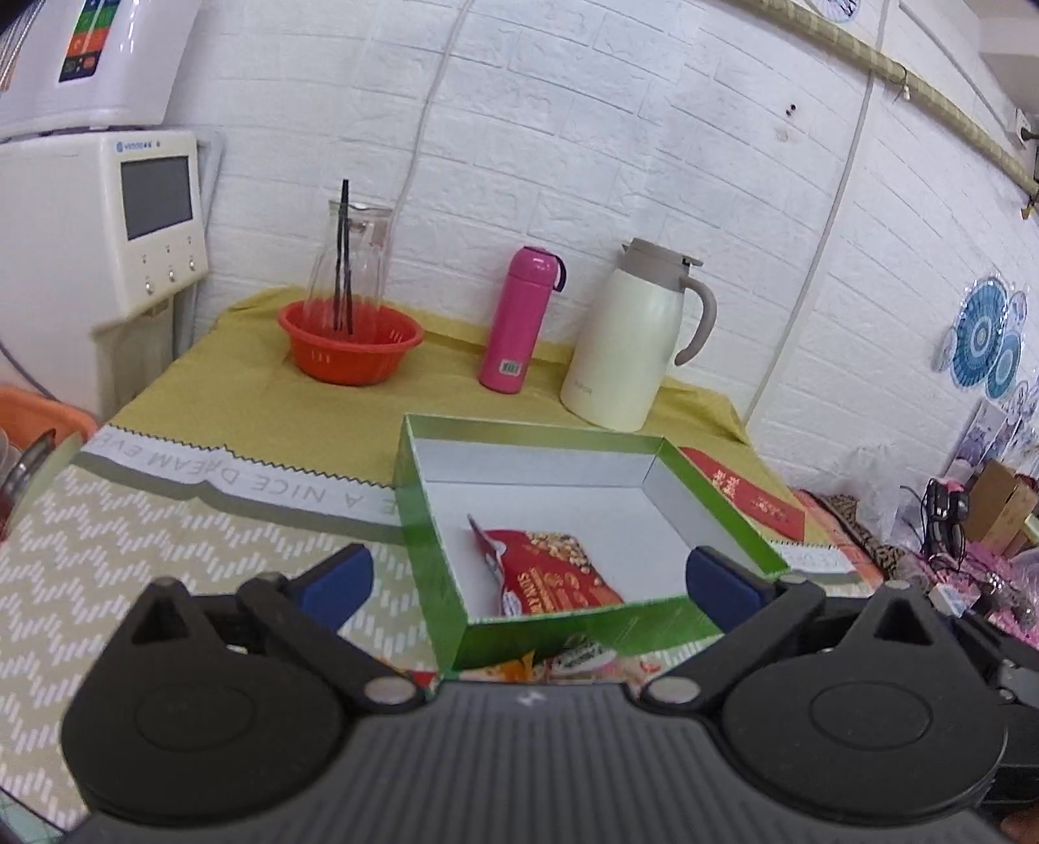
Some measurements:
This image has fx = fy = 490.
1. If a marble started at the red basket @ (337, 361) and rolled straight toward the right edge of the photo, would it cross the photo's centre line?
yes
2. Compared with the red nut snack packet @ (546, 572), does the pink bottle @ (536, 271) need the focus ring turned more toward minimum focus?
no
3. Moving at the same steady speed straight from the camera, which could the gripper reach last, the red nut snack packet @ (546, 572) or the cream thermos jug?
the cream thermos jug
4. Does moving the red basket @ (337, 361) to the image centre require decreasing its x-coordinate?
no
5. If the robot collected items in top-down order as shown in the photo, which of the cream thermos jug or the red nut snack packet @ (546, 572) would be collected later?
the red nut snack packet
